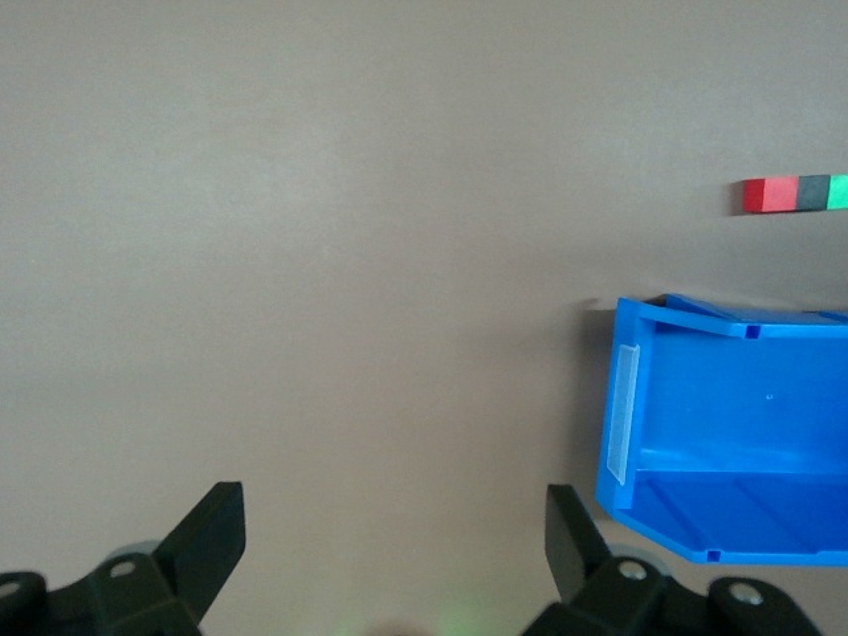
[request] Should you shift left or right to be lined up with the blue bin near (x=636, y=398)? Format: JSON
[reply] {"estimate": "right"}
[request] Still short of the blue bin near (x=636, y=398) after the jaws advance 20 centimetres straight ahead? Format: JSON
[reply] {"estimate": true}
